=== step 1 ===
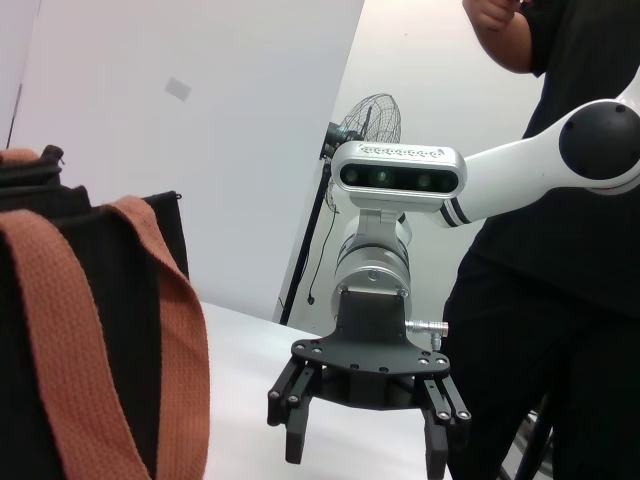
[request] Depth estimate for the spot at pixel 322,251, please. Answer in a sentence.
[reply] The spot at pixel 322,251 has a depth from the camera of 112.4 in.
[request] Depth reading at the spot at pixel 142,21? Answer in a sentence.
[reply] The spot at pixel 142,21 lies at roughly 31.1 in from the camera.
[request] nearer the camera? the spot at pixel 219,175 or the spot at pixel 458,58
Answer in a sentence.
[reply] Between the spot at pixel 219,175 and the spot at pixel 458,58, the one that comes first in depth is the spot at pixel 219,175.
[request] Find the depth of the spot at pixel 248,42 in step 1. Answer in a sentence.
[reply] The estimated depth of the spot at pixel 248,42 in step 1 from the camera is 31.1 in.
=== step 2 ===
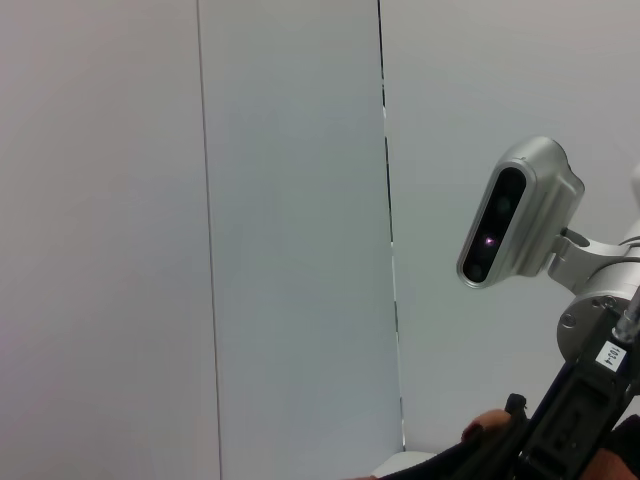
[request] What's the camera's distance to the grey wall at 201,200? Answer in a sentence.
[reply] The range from the camera to the grey wall at 201,200 is 21.2 in.
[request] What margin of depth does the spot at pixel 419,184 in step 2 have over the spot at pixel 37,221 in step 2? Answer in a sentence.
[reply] Measured from the camera, the spot at pixel 419,184 in step 2 sits behind the spot at pixel 37,221 in step 2 by 18.7 in.
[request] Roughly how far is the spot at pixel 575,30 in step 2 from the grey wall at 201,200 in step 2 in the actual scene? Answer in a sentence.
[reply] The spot at pixel 575,30 in step 2 and the grey wall at 201,200 in step 2 are 20.9 in apart.
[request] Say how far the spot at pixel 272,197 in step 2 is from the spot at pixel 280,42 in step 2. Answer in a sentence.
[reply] The straight-line distance between the spot at pixel 272,197 in step 2 and the spot at pixel 280,42 in step 2 is 6.9 in.
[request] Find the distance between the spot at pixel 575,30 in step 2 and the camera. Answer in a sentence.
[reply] In camera coordinates, the spot at pixel 575,30 in step 2 has a depth of 30.1 in.
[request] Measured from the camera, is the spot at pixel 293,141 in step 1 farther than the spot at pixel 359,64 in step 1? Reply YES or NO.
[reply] NO.
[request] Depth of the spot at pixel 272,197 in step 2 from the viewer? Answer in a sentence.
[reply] From where the picture was taken, the spot at pixel 272,197 in step 2 is about 25.0 in away.
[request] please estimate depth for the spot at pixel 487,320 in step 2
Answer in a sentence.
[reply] The depth of the spot at pixel 487,320 in step 2 is 32.7 in.
